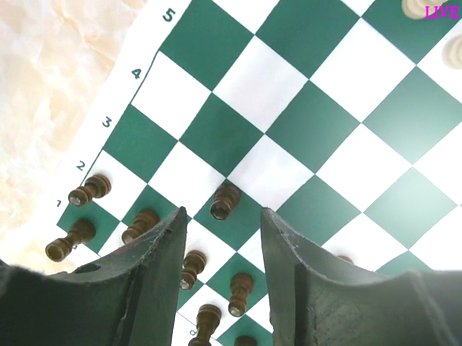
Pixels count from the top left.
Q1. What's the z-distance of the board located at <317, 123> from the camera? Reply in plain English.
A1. It's about 15.6 cm away.

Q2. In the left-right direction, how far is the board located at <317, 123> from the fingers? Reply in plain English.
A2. 5.2 cm right or so.

